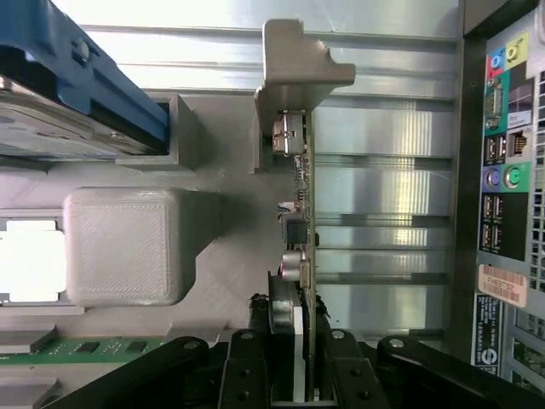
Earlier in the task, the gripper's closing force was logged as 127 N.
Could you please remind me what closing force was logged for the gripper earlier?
The logged closing force was 127 N.
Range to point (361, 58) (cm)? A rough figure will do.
Approximately 22 centimeters.
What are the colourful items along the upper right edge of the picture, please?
Computer ports and connectors
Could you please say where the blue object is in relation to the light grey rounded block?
The blue object is above the light grey rounded block in the picture.
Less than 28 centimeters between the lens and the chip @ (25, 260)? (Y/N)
Y
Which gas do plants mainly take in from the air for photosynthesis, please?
Carbon dioxide
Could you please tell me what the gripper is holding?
A circuit board with a metal bracket
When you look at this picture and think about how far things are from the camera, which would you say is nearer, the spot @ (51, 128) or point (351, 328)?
Looks like the spot @ (51, 128).
